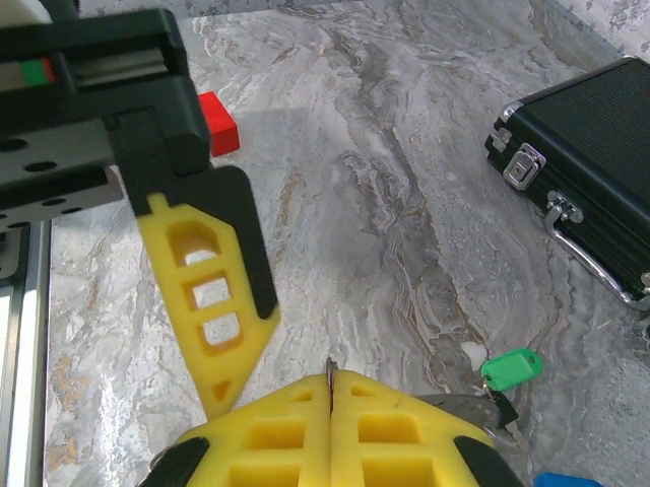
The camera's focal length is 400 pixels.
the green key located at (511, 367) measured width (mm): 22
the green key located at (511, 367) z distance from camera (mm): 286
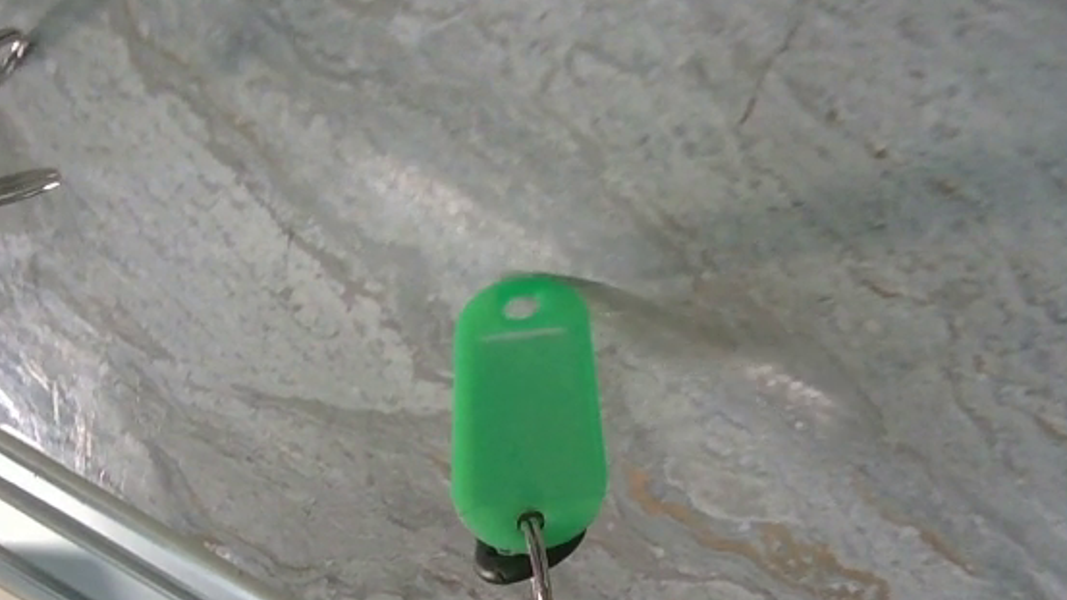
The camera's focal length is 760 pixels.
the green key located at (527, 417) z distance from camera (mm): 108
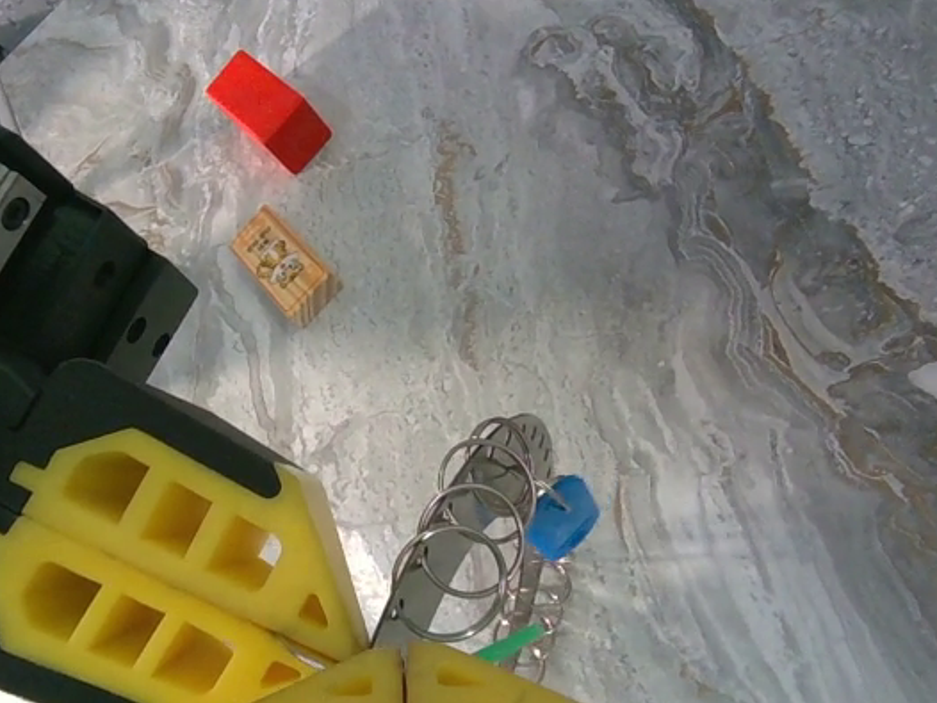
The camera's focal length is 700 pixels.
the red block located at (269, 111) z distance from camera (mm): 334
